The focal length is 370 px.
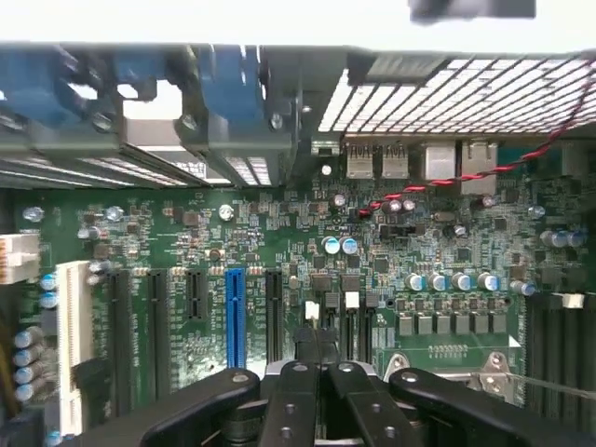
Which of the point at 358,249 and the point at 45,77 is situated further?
the point at 358,249

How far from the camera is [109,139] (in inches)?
3.41

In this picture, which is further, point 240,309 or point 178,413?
point 240,309

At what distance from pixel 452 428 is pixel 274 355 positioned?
0.117 meters

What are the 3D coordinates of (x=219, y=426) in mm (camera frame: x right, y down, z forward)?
(-20, 51, 93)

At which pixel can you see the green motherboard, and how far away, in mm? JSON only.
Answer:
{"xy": [278, 248], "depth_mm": 197}

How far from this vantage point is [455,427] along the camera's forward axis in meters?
0.089

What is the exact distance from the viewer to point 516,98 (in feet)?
0.333

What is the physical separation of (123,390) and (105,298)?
0.049 meters

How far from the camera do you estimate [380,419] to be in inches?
3.13

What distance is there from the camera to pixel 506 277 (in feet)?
0.663

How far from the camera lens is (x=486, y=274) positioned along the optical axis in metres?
0.197

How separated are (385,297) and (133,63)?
166 mm

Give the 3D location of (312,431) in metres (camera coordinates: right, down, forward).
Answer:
(0.003, 0.041, 0.074)

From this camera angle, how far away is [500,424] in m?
0.080

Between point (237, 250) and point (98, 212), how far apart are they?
0.076 metres

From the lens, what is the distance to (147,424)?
0.257ft

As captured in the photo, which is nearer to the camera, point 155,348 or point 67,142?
point 67,142
